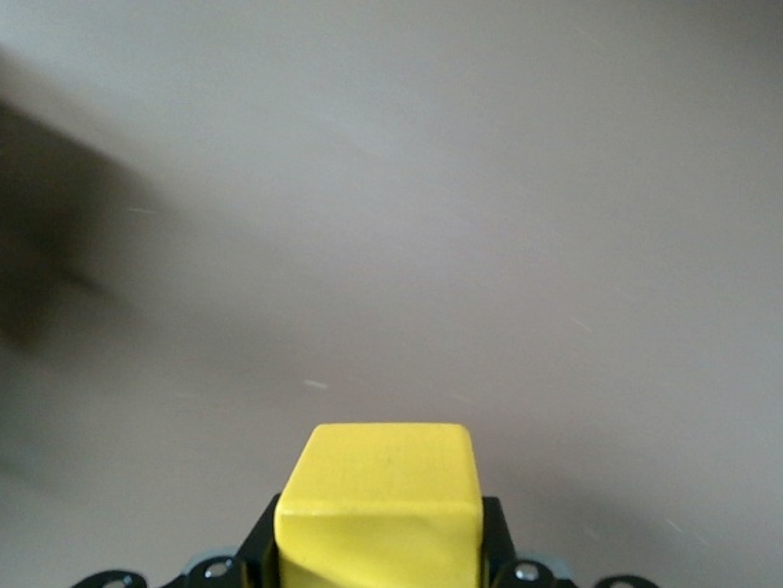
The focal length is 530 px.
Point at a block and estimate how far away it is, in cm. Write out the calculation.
Pixel: (381, 504)
Endpoints: (276, 541), (481, 541)
Span in pixels = 481 − 276 = 205 px
True span ≈ 5.1 cm
Distance = focal length × true span ÷ span in pixels = 530 × 5.1 ÷ 205 = 13.2 cm
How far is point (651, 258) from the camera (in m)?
0.355
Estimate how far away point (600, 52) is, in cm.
35.3
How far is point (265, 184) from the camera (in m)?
0.391
